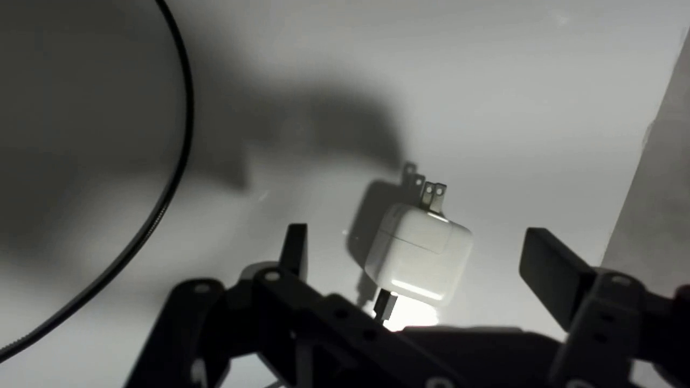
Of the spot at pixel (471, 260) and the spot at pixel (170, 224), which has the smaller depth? Pretty sure it's the spot at pixel (170, 224).
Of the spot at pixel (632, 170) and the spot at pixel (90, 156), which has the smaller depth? Pretty sure it's the spot at pixel (90, 156).
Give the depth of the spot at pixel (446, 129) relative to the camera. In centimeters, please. The depth is 22.6 cm.
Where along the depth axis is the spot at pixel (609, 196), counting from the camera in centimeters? The depth is 25.4 cm.
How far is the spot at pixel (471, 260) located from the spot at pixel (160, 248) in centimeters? Approximately 17.4 cm.
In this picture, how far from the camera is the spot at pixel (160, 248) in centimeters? About 20.0 cm.
